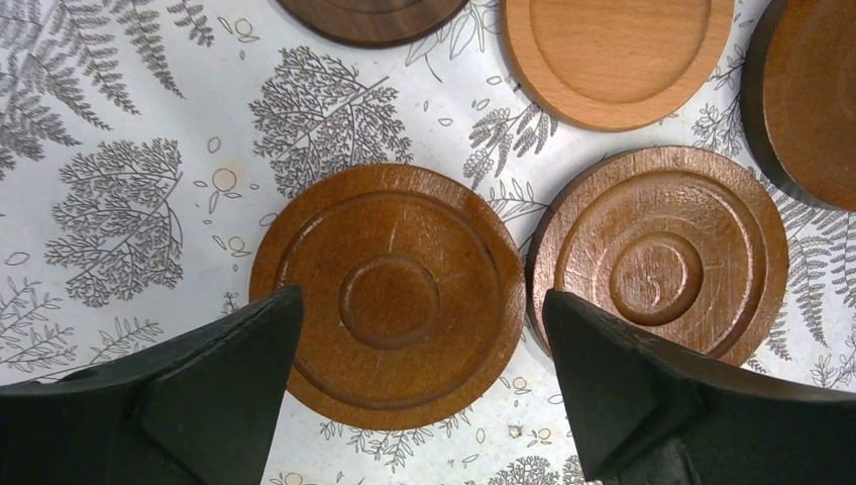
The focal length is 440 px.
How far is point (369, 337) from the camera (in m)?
0.178
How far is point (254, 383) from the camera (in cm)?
10.7
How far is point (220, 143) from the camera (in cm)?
16.7
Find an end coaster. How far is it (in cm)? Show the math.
Location: (658, 239)
Opposite edges: (532, 243), (787, 261)
Size in pixels = √((787 - 532)² + (261 - 243)²) = 256 px
Real size ≈ 10.7 cm
Depth = focal length · real size / size in pixels = 440 · 10.7 / 256 = 18.4 cm
